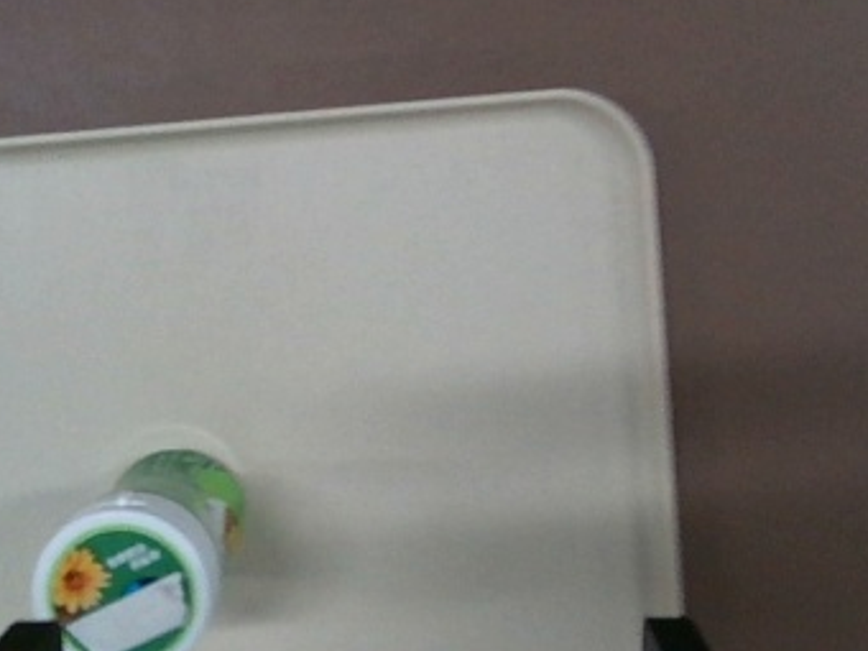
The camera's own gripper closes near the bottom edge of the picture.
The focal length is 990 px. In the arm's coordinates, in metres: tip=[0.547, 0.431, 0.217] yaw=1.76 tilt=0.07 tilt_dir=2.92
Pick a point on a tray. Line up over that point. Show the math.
Tray: pixel (435, 287)
Spot straight below the gripper: (382, 389)
Gap right in the image ≈ 0.021 m
Gap up in the image ≈ 0.040 m
Image right, in the arm's axes = (cos(yaw), sin(yaw)) = (cos(1.76), sin(1.76)) = (-0.188, 0.982)
Image up, in the arm's axes = (-sin(yaw), cos(yaw)) = (-0.982, -0.188)
Move = gap right · image right + gap up · image up = 0.021 · (-0.188, 0.982) + 0.040 · (-0.982, -0.188) = (-0.043, 0.013) m
New position = tip + move = (0.547, 0.431) + (-0.043, 0.013) = (0.504, 0.444) m
Distance to move = √((-0.043)² + 0.013²) = 0.045 m
Lined up already (within 0.02 m)? 0.045 ≥ 0.02, so no
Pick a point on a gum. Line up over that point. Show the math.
Gum: pixel (136, 578)
Spot straight below the gripper: (382, 389)
Gap right in the image ≈ -0.075 m
Gap up in the image ≈ -0.042 m
Image right, in the arm's axes = (cos(yaw), sin(yaw)) = (cos(1.76), sin(1.76)) = (-0.188, 0.982)
Image up, in the arm's axes = (-sin(yaw), cos(yaw)) = (-0.982, -0.188)
Move = gap right · image right + gap up · image up = -0.075 · (-0.188, 0.982) + (-0.042) · (-0.982, -0.188) = (0.055, -0.066) m
New position = tip + move = (0.547, 0.431) + (0.055, -0.066) = (0.602, 0.365) m
Distance to move = √(0.055² + (-0.066)²) = 0.086 m
Lined up already (within 0.02 m)? 0.086 ≥ 0.02, so no
